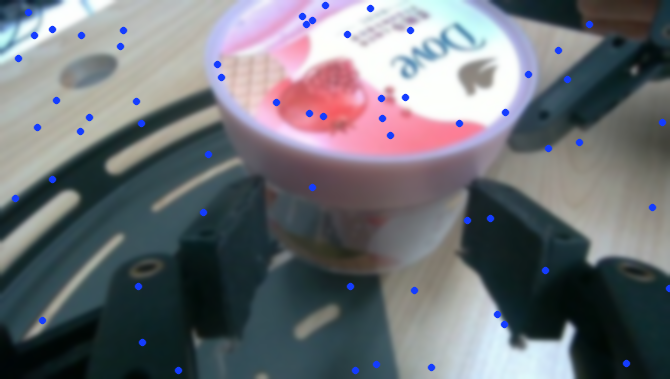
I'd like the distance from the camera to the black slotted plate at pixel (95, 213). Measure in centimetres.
From the viewpoint of this photo, the black slotted plate at pixel (95, 213) is 20.9cm away.
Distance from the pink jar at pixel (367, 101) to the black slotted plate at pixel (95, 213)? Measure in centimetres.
The distance separating the black slotted plate at pixel (95, 213) and the pink jar at pixel (367, 101) is roughly 20.5cm.
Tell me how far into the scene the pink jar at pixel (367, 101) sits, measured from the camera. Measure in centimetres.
From the viewpoint of this photo, the pink jar at pixel (367, 101) is 7.8cm away.
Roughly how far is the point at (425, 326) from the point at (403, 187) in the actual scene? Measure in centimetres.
Taking depth into account, the point at (425, 326) and the point at (403, 187) are 12.0cm apart.
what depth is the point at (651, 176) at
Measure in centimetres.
The point at (651, 176) has a depth from the camera of 21.3cm.
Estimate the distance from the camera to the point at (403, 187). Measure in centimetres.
From the lens, the point at (403, 187) is about 7.3cm away.
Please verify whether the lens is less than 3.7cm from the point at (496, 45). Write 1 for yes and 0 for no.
0
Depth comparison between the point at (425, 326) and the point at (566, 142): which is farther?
For the point at (425, 326) versus the point at (566, 142), the deeper object is the point at (566, 142).
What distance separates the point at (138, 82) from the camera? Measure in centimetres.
Looking through the camera, the point at (138, 82) is about 29.0cm away.
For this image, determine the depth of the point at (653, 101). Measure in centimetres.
The estimated depth of the point at (653, 101) from the camera is 25.0cm.
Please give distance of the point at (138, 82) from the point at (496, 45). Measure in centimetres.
In the real scene, the point at (138, 82) and the point at (496, 45) are separated by 29.5cm, point to point.
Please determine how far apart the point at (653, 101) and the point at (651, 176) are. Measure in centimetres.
The point at (653, 101) and the point at (651, 176) are 7.6cm apart.
